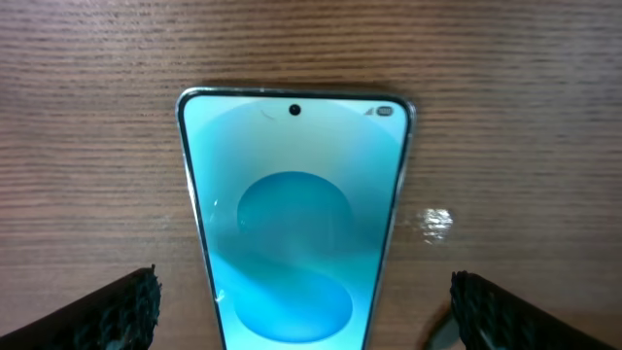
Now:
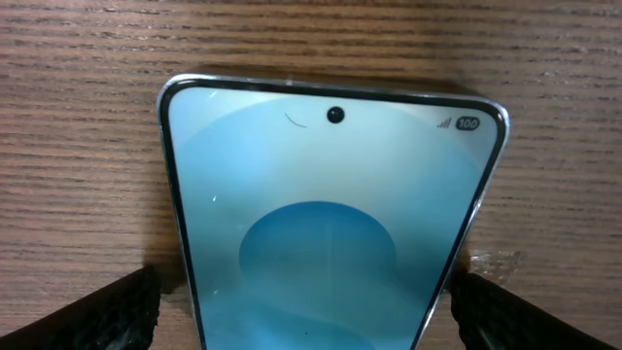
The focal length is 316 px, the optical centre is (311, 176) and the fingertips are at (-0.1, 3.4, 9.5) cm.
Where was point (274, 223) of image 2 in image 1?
[259, 189]
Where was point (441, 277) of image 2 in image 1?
[387, 227]
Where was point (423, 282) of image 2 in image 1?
[374, 230]
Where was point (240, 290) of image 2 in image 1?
[240, 245]
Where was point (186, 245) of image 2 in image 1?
[198, 214]
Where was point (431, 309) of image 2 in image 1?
[385, 254]
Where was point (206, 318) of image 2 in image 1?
[216, 276]
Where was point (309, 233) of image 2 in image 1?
[284, 196]
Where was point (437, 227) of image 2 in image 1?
[375, 187]
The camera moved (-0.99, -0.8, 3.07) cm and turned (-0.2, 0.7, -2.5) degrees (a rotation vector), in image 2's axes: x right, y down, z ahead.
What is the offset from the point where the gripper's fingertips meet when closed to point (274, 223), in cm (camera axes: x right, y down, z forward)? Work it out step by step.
Match in image 1: (259, 189)
Lens distortion: small
Corrected for the turn = (259, 189) rotated by (0.2, -0.7, 2.5) degrees = (255, 186)
Shift in y = 186 - 223 = -37 px
Pixels from centre = 186 - 176 = 10 px
Depth = (focal length * move down - pixels from centre * move ahead) / shift = (316 * (-0.8) - 10 * 3.07) / (-37) = (-252.8 - 30.7) / (-37) = -283.5 / (-37) = 7.7 cm
Right of the camera = (x - centre x) * depth / focal length = (274 - 311) * 7.7 / 316 = -0.9 cm
Down from the camera = (y - centre y) * depth / focal length = (223 - 176) * 7.7 / 316 = 1.1 cm
From the fingertips = (right, down, depth) - fingertips = (-0.9, 1.1, 7.7) - (-0.1, 3.4, 9.5) = (-0.8, -2.3, -1.8) cm
Is that point where the fingertips would close? no
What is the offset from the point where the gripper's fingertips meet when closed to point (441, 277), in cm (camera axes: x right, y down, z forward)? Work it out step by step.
Match in image 1: (387, 227)
Lens distortion: small
Corrected for the turn = (387, 227) rotated by (0.2, -0.7, 2.5) degrees = (381, 229)
Shift in x = 381 - 441 = -60 px
Pixels from centre = 381 - 311 = 70 px
Depth = (focal length * move right - pixels from centre * move ahead) / shift = (316 * (-0.99) - 70 * 3.07) / (-60) = (-312.84 - 214.9) / (-60) = -527.74 / (-60) = 8.8 cm
Right of the camera = (x - centre x) * depth / focal length = (441 - 311) * 8.8 / 316 = 3.6 cm
Down from the camera = (y - centre y) * depth / focal length = (277 - 176) * 8.8 / 316 = 2.8 cm
From the fingertips = (right, down, depth) - fingertips = (3.6, 2.8, 8.8) - (-0.1, 3.4, 9.5) = (3.7, -0.6, -0.7) cm
Is that point where the fingertips would close? maybe
